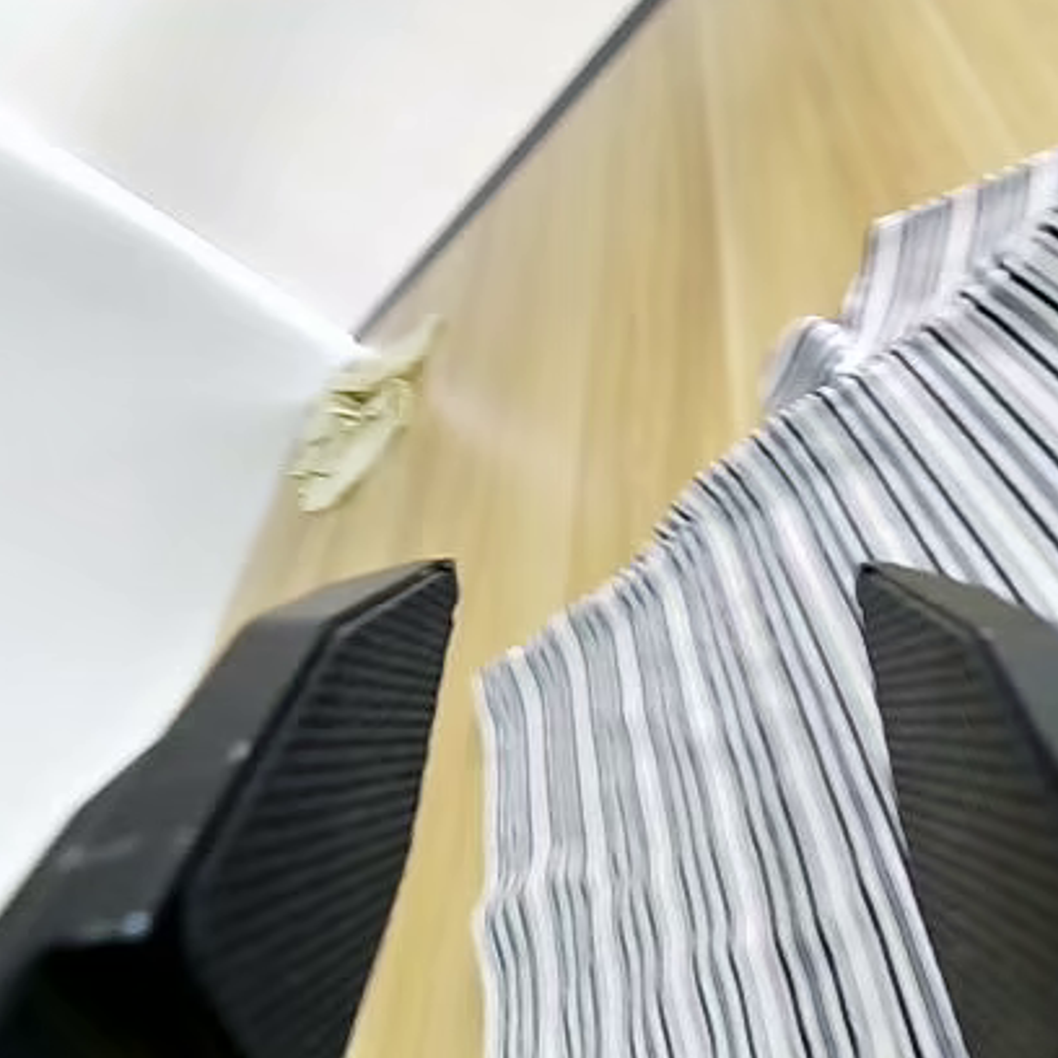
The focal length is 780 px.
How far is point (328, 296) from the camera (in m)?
1.055
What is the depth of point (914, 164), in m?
0.382
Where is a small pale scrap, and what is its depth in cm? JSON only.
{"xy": [351, 426], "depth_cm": 81.0}
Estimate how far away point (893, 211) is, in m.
0.377
